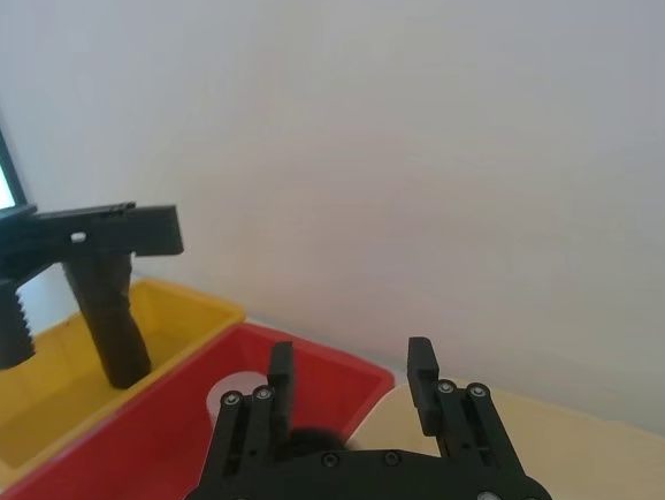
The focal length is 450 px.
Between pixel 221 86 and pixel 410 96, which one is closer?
pixel 410 96

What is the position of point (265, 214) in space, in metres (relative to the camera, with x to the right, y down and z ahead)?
(-0.068, -0.035, 0.457)

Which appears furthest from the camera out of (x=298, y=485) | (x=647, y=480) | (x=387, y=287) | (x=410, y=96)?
(x=387, y=287)

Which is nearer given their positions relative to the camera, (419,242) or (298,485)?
(298,485)

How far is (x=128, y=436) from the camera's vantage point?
337 millimetres

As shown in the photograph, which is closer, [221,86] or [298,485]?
[298,485]

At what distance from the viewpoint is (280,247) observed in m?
0.46

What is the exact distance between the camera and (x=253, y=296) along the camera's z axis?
1.686ft

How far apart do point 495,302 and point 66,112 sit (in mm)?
551

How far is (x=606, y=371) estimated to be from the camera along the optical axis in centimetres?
31.5

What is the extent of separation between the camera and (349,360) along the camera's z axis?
0.36 meters

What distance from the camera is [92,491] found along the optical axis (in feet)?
1.04

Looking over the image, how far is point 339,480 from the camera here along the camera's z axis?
0.10 meters

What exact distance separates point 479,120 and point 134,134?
0.39 metres

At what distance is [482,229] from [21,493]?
348 mm

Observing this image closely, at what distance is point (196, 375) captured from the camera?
0.38 meters

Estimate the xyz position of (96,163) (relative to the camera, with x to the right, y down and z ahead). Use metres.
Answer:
(-0.303, -0.111, 0.573)

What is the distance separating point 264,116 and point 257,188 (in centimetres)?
7.4

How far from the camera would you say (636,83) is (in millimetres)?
245

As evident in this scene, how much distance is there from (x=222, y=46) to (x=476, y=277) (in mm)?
290

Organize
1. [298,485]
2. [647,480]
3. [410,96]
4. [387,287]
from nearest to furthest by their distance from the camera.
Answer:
[298,485]
[647,480]
[410,96]
[387,287]

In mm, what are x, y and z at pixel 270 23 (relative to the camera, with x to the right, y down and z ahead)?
(-49, -179, 359)

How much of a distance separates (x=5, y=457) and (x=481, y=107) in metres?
0.47
